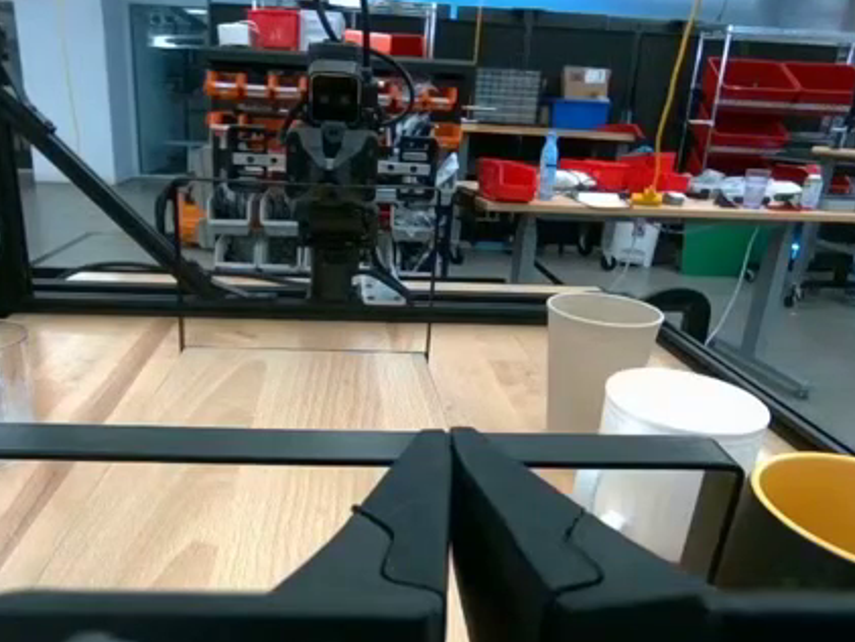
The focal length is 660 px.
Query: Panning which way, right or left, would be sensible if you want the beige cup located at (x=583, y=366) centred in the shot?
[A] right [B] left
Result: [A]
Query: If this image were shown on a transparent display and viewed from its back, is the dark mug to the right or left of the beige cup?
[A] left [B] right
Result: [A]
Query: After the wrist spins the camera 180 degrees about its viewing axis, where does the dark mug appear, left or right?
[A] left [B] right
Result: [A]
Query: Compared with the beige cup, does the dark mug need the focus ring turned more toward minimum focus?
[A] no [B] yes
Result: [B]
